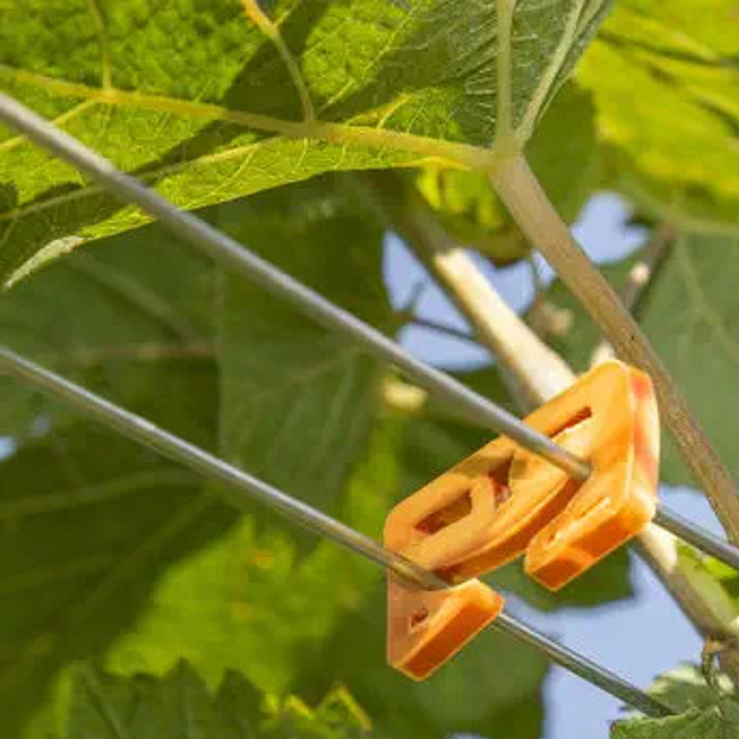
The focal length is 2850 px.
Does the camera see the brown vine stem at (701, 461) from a shorter distance than the grapevine branch at (553, 380)? (yes/no)
Answer:
Yes.
please estimate depth for the orange plastic clip at (521, 515)
Answer:
13.3 in.
Point (686, 191) is how far from the camera?
Answer:
22.0 in.
closer to camera: point (493, 151) or point (620, 472)?
Answer:
Point (620, 472).
Distance from the orange plastic clip at (521, 515) to point (686, 191)?
Answer:
9.2 in.
